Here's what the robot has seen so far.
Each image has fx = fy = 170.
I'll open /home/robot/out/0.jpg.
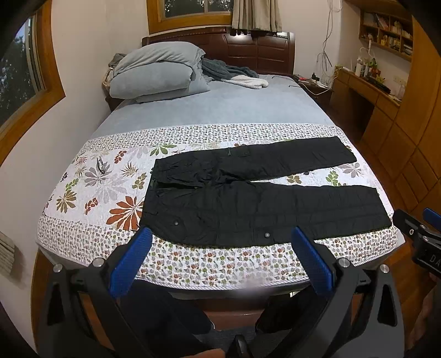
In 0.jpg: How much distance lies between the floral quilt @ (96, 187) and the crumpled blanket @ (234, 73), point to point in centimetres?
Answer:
140.7 centimetres
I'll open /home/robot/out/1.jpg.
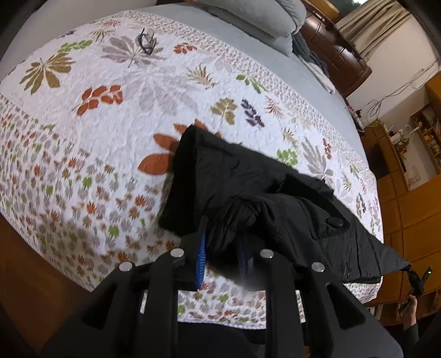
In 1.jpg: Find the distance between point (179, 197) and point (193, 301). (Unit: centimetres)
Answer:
12.9 centimetres
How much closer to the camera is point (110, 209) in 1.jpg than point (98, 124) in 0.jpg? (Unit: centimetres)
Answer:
134.5 centimetres
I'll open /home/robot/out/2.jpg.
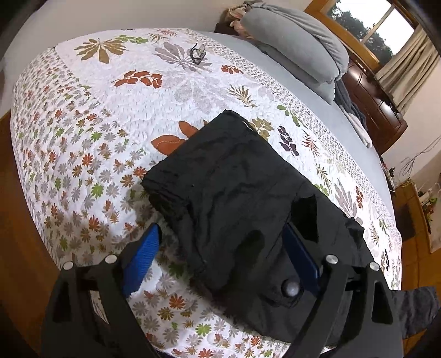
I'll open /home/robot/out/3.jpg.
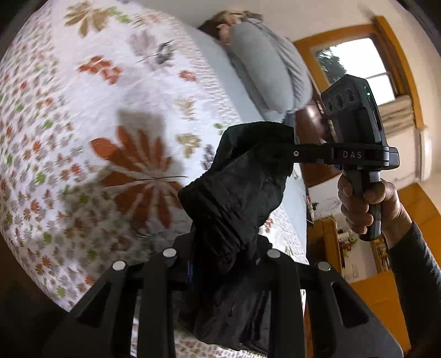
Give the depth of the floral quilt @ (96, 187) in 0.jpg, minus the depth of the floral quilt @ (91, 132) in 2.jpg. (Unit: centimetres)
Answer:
44.4 centimetres
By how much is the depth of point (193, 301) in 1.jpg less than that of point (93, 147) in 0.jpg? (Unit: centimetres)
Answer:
62.6 centimetres
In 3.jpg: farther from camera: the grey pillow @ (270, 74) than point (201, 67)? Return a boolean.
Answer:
True
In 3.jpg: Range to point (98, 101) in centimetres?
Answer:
16.7 centimetres
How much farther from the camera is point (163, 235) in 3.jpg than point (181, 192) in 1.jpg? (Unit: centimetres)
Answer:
3.3 centimetres
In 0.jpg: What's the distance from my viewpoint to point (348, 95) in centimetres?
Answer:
153.2 centimetres
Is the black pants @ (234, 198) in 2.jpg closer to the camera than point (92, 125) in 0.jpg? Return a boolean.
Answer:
True
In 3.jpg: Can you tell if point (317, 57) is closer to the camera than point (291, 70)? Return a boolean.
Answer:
False
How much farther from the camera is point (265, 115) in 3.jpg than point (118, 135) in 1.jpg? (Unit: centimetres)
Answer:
86.3 centimetres
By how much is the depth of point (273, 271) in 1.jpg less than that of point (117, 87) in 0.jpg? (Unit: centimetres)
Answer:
89.8 centimetres
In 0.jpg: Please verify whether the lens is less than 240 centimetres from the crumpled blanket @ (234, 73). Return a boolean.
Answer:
True
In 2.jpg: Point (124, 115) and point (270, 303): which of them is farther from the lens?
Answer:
Point (124, 115)
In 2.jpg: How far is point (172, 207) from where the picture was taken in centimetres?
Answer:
9.8 centimetres
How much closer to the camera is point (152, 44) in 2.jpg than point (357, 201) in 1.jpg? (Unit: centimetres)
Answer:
19.6 centimetres
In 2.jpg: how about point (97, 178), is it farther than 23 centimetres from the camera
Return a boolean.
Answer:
False
